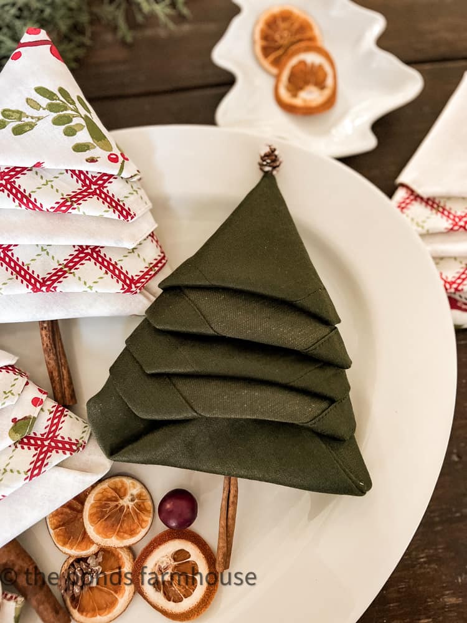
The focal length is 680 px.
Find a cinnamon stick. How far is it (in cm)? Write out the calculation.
Pixel: (226, 523)
Edges: (221, 572), (231, 477)
Size in the image = √((231 − 221)² + (572 − 477)²) = 96 px
Actual size ≈ 6.4 cm
Distance from the camera = focal length × actual size / size in the image = 680 × 6.4 / 96 = 45.3 cm
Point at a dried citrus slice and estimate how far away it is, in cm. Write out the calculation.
Pixel: (306, 80)
Edges: (302, 114), (311, 43)
Size in the image = √((311 − 302)² + (114 − 43)²) = 72 px
Actual size ≈ 6.0 cm
Distance from the camera = focal length × actual size / size in the image = 680 × 6.0 / 72 = 56.7 cm
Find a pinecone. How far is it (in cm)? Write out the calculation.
Pixel: (80, 576)
Edges: (64, 594), (101, 551)
Size in the image = √((101 − 64)² + (594 − 551)²) = 57 px
Actual size ≈ 3.9 cm
Distance from the camera = focal length × actual size / size in the image = 680 × 3.9 / 57 = 46.5 cm
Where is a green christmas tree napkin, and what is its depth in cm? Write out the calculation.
Pixel: (240, 364)
Edges: (227, 473), (272, 149)
Size in the image = √((272 − 227)² + (473 − 149)²) = 327 px
Actual size ≈ 21.0 cm
Distance from the camera = focal length × actual size / size in the image = 680 × 21.0 / 327 = 43.7 cm
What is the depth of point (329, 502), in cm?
46.6
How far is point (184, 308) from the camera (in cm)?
43.8
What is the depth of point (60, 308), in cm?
47.0
